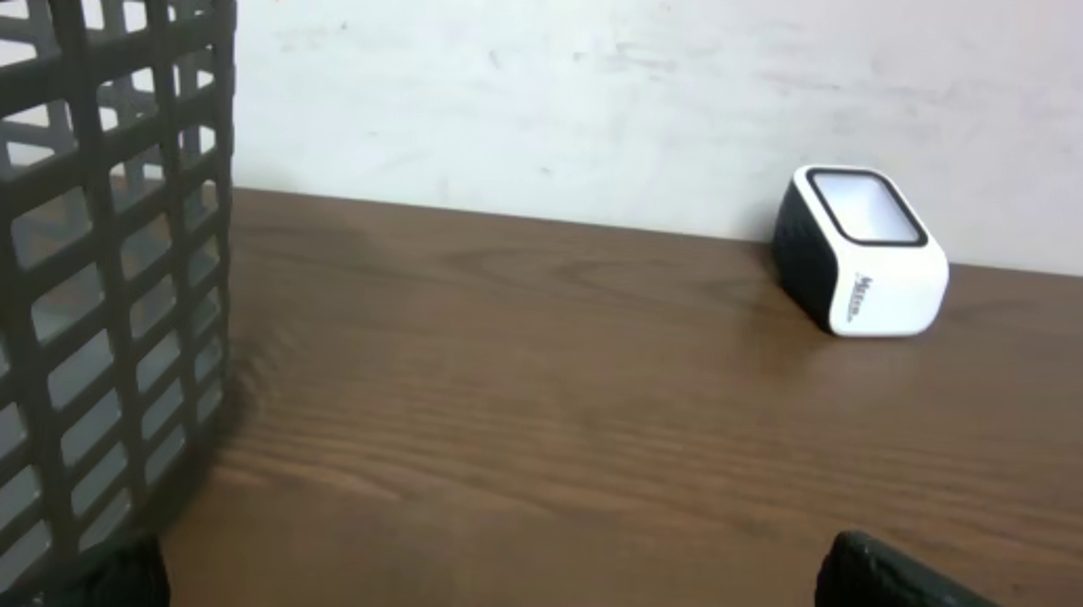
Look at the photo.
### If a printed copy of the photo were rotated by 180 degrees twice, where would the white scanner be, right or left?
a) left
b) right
b) right

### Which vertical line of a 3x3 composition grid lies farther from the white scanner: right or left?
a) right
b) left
b) left

